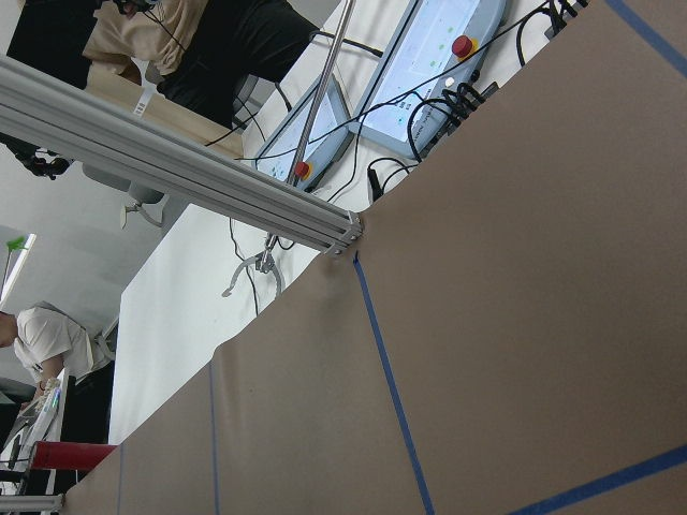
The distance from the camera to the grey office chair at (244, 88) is 1614 mm.
